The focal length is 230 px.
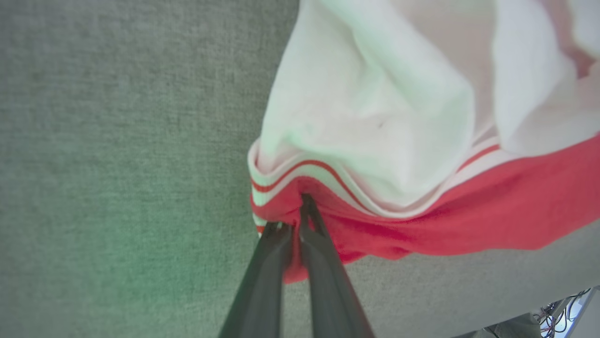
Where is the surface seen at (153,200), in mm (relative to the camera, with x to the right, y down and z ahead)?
(-49, 13, 76)

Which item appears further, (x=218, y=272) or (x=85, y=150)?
(x=218, y=272)

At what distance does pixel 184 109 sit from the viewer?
0.230 ft

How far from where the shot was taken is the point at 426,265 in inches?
4.98

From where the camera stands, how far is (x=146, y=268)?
83mm

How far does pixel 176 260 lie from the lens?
3.35 inches

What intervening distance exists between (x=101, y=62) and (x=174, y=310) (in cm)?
9.5

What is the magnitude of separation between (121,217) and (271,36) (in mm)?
76

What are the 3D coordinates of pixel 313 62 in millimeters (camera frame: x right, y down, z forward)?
(4, -30, 70)

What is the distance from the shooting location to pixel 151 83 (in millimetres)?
66

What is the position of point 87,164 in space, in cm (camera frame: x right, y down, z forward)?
(-6.4, 0.1, 6.7)

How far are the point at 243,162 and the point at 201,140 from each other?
0.050ft

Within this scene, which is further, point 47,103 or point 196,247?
point 196,247

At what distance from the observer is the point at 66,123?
0.207 ft

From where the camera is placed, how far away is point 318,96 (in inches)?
2.90

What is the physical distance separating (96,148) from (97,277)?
0.049 m

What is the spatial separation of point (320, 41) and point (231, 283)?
98mm

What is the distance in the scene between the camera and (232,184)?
0.081 meters

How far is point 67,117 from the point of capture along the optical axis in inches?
2.47

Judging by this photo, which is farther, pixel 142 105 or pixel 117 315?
pixel 117 315
